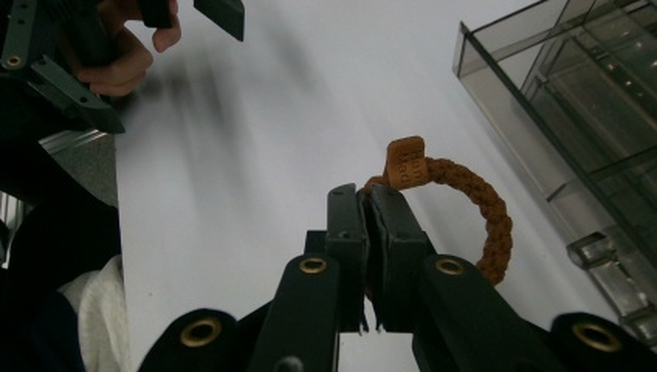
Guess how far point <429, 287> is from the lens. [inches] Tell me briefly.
About 2.5 inches.
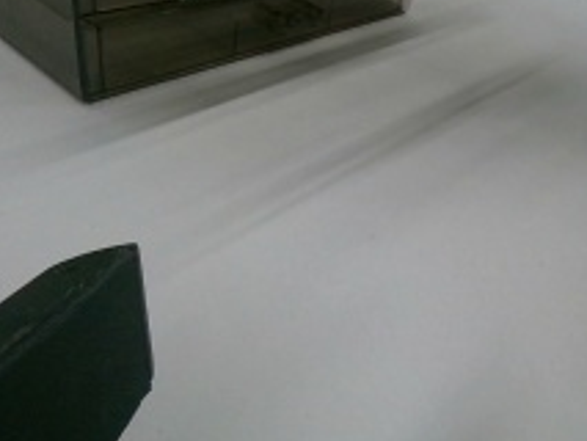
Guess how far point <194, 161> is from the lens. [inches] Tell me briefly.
About 9.8 inches.
